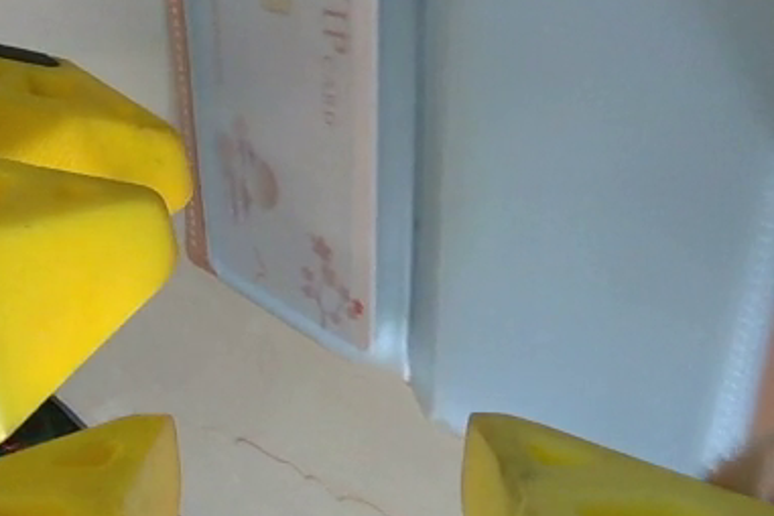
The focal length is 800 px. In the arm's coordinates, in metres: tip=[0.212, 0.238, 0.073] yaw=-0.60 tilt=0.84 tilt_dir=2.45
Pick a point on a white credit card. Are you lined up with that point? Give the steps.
White credit card: pixel (289, 126)
Going straight down, the gripper lands at: (565, 299)
Error right in the picture: about -0.067 m
Error up in the picture: about 0.010 m
Picture right, in the arm's axes = (cos(yaw), sin(yaw)) = (cos(-0.60), sin(-0.60)) = (0.825, -0.565)
Picture up, in the arm's axes = (-sin(yaw), cos(yaw)) = (0.565, 0.825)
Move = error right * picture right + error up * picture up = -0.067 * (0.825, -0.565) + 0.010 * (0.565, 0.825) = (-0.050, 0.046) m
Target = tip + move = (0.212, 0.238) + (-0.050, 0.046) = (0.162, 0.284) m
Distance to move = sqrt((-0.050)^2 + 0.046^2) = 0.068 m
Lined up (within 0.02 m)? 0.068 >= 0.02, so no
